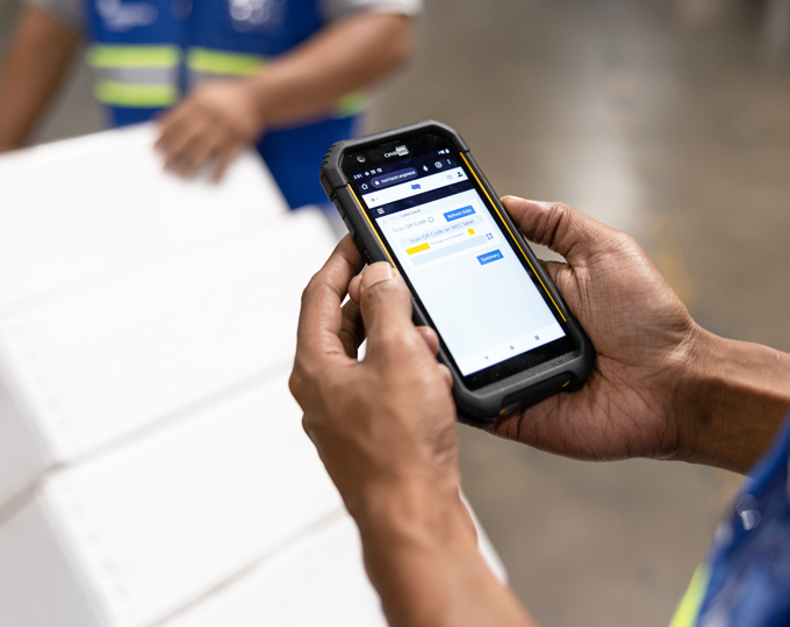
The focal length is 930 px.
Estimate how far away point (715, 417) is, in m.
0.46
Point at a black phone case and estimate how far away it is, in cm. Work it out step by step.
Position in the image: (372, 252)
Opposite edges: (349, 141), (544, 396)
Span in the image = √((544 − 349)² + (396 − 141)²) = 321 px
Actual span ≈ 15.5 cm
Distance = focal length × actual span ÷ span in the image = 930 × 15.5 ÷ 321 = 44.9 cm
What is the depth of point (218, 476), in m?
0.50
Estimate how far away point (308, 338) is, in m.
0.42
